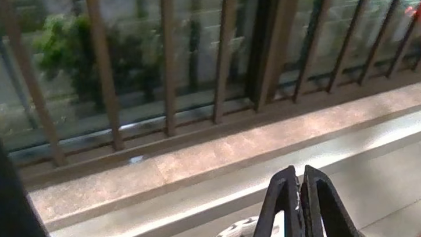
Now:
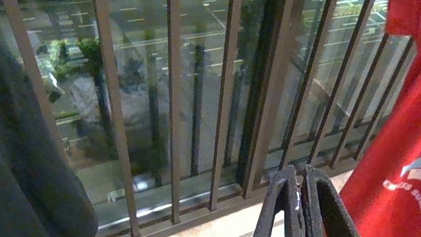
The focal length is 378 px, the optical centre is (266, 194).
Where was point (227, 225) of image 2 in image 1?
[235, 145]
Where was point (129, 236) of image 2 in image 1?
[111, 149]
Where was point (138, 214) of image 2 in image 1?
[122, 126]
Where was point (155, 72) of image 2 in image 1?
out of view
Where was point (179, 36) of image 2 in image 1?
out of view
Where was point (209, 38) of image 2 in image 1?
out of view
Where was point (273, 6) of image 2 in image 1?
out of view
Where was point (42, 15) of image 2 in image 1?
out of view
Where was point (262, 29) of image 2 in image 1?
out of view
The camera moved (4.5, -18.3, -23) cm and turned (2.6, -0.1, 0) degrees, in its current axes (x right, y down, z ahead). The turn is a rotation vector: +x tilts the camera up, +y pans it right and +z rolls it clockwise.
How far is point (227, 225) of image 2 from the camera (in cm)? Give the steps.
Same point in image 1: (235, 145)
Lens distortion: small
Corrected for the turn = (235, 145) rotated by (-2.6, 0.1, 0) degrees = (236, 162)
Parallax in y = 162 - 225 = -63 px
Pixels from centre = 162 - 194 = -32 px
Depth = (focal length × move down - pixels from centre × move ahead) / parallax = (378 × (-18.3) - (-32) × (-23)) / (-63) = (-6917.4 - 736) / (-63) = -7653.4 / (-63) = 121.5 cm
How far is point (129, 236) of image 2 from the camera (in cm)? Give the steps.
Same point in image 1: (111, 149)
Lens distortion: small
Corrected for the turn = (111, 149) rotated by (-2.6, 0.1, 0) degrees = (112, 166)
Parallax in y = 166 - 236 = -70 px
Pixels from centre = 166 - 194 = -28 px
Depth = (focal length × move down - pixels from centre × move ahead) / parallax = (378 × (-18.3) - (-28) × (-23)) / (-70) = (-6917.4 - 644) / (-70) = -7561.4 / (-70) = 108.0 cm
